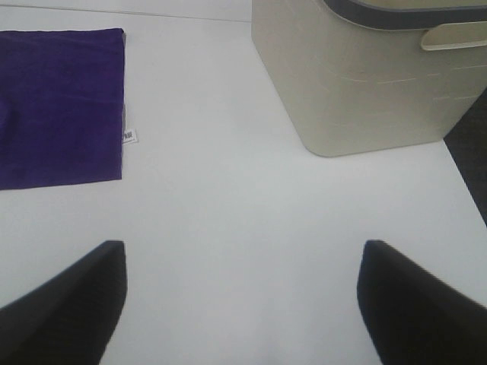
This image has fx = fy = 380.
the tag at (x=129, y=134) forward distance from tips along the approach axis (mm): 362
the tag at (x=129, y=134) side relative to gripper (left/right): left
